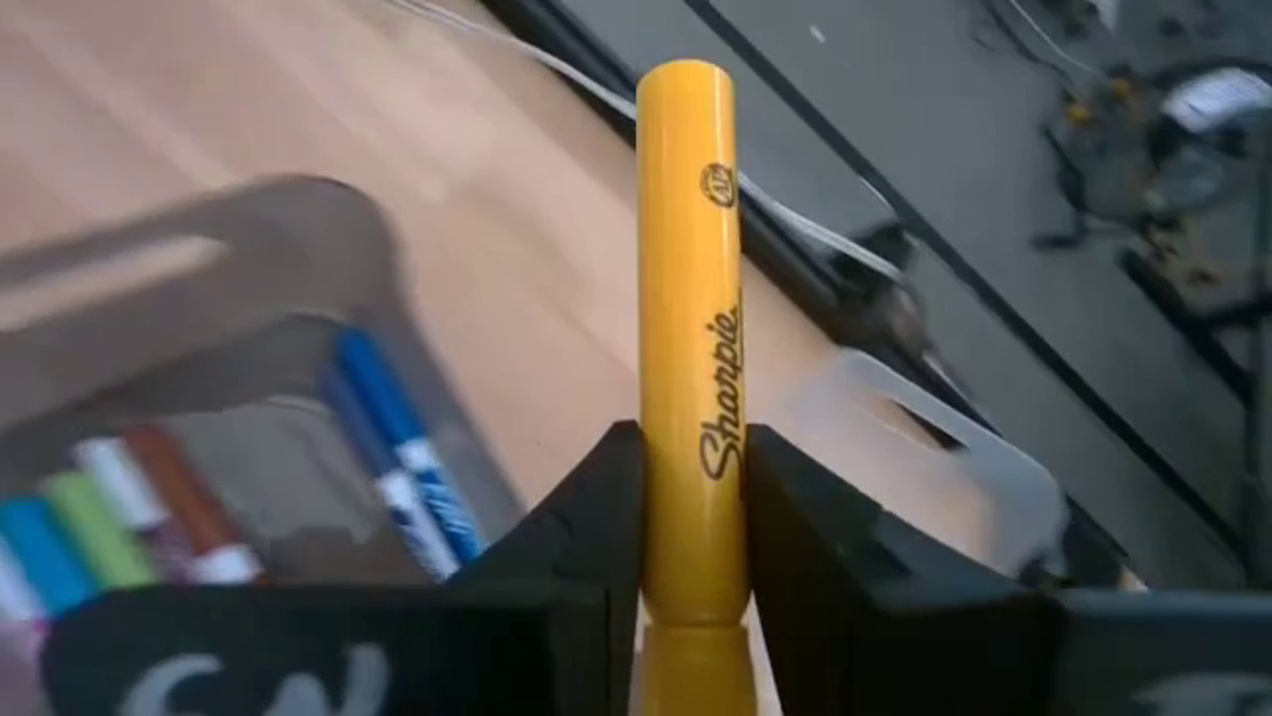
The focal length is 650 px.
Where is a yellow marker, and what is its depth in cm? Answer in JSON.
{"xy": [690, 289], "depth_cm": 9.8}
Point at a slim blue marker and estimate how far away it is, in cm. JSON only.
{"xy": [54, 567], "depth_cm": 18.3}
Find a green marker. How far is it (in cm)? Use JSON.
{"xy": [112, 553], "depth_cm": 18.9}
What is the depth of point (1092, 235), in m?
2.130
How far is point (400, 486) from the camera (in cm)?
22.7
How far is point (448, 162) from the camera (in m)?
0.285
